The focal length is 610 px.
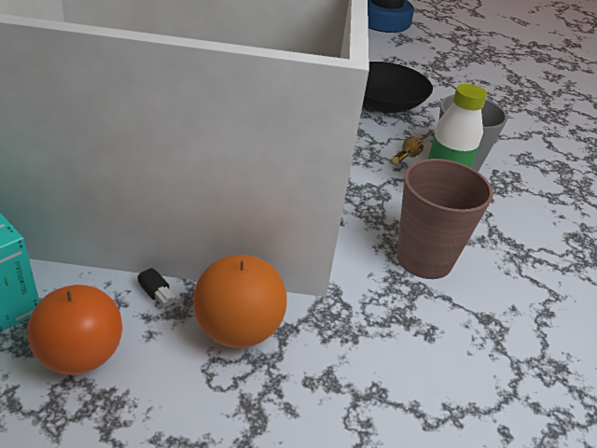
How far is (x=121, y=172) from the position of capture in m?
0.474

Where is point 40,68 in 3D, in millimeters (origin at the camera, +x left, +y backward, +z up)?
(180, -423, 108)

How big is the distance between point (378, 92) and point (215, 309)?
0.502m

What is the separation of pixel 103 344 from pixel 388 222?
32.2 centimetres

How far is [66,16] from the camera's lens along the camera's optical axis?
0.592 m

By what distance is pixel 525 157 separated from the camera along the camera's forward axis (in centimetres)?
76.5

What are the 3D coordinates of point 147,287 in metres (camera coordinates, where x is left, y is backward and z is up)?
(0.128, -0.516, -0.054)

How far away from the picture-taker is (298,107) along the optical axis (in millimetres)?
426

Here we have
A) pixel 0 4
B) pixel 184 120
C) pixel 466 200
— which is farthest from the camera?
pixel 466 200

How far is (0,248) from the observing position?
43.7 centimetres

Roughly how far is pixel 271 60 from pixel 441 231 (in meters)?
0.220

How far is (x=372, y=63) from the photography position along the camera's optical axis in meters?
0.861

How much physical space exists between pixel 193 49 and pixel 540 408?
37.6cm

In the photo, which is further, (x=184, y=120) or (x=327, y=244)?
(x=327, y=244)

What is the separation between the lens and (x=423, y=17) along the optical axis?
3.640ft

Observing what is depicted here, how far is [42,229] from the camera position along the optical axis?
0.519m

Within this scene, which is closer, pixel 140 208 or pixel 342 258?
pixel 140 208
